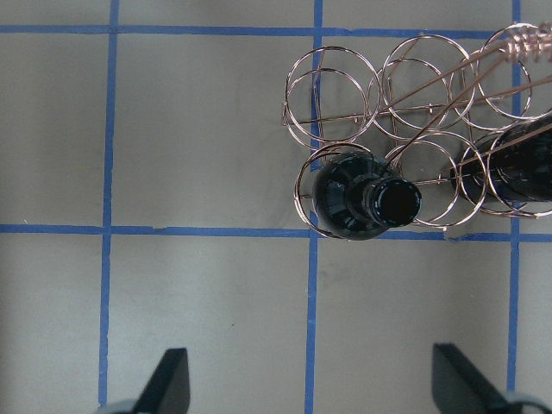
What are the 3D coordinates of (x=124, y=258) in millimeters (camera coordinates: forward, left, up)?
(471, 185, -64)

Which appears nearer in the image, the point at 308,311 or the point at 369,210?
the point at 369,210

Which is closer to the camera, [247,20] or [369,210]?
[369,210]

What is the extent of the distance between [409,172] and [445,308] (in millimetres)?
166

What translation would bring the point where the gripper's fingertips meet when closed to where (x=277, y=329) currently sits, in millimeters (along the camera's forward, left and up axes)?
(310, 15, -88)

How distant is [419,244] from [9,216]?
0.486m

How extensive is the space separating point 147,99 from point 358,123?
0.821 feet

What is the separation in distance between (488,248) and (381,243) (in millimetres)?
126

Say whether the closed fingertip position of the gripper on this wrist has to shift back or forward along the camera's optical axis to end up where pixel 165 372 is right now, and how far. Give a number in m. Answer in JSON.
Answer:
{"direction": "back", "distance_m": 0.034}

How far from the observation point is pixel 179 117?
0.471 meters

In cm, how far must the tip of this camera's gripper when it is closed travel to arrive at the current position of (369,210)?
11.3

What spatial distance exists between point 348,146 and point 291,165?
70 mm

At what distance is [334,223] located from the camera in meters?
0.327

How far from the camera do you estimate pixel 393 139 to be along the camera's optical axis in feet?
1.543

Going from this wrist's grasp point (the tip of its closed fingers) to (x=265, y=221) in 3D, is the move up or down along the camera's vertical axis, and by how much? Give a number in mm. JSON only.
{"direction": "up", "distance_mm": 40}

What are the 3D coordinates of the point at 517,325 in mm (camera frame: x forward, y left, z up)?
(468, -278, -143)

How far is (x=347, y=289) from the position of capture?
1.540 ft

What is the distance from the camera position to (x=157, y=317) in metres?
0.471

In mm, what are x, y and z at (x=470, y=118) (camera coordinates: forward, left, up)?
(468, -223, 101)

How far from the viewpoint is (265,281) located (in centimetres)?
47.0

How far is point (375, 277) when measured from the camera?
469mm

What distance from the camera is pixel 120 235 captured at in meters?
0.471

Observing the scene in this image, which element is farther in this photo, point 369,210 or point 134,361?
point 134,361

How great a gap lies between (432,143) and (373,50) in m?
0.130

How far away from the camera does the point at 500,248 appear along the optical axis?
1.535 feet
